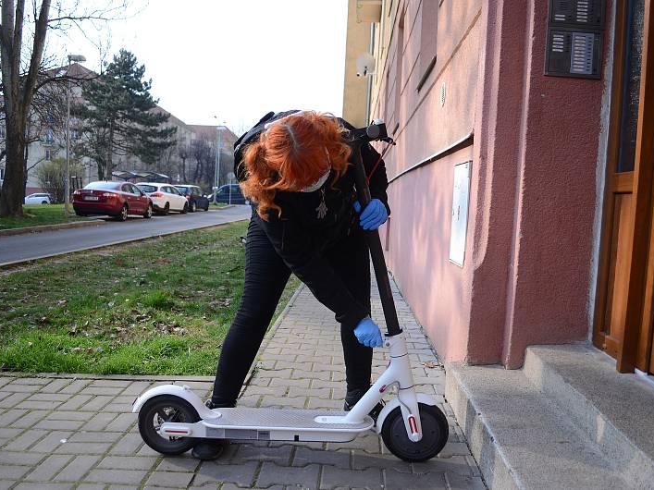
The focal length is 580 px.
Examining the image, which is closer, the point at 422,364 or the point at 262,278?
the point at 262,278

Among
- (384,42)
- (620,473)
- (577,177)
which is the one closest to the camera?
(620,473)

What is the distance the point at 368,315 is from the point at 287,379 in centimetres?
148

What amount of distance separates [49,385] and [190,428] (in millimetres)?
1558

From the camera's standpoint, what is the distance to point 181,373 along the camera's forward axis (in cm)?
399

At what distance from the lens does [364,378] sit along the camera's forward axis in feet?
10.1

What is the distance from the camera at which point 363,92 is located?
28.0 meters

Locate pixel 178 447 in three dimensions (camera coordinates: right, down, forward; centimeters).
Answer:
(-71, 97, 279)

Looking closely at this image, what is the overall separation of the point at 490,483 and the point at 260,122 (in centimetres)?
189

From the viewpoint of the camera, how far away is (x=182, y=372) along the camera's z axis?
402 centimetres

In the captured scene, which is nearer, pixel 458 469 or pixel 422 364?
pixel 458 469

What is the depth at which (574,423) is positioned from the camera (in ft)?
8.12

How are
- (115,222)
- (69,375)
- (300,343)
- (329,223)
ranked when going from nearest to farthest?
(329,223) < (69,375) < (300,343) < (115,222)

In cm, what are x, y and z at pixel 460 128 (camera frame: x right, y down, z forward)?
(88, -77, 387)

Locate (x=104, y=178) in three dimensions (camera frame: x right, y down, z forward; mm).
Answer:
(-21022, -6264, 55033)

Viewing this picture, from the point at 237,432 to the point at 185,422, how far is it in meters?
0.27

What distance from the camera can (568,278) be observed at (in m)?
3.13

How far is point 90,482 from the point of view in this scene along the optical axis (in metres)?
2.53

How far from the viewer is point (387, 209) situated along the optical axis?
9.00 feet

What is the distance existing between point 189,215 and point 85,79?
39.9 ft

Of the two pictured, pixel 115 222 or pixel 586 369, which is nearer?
pixel 586 369

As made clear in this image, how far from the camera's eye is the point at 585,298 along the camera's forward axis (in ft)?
10.3

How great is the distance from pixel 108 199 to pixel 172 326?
18.2 metres
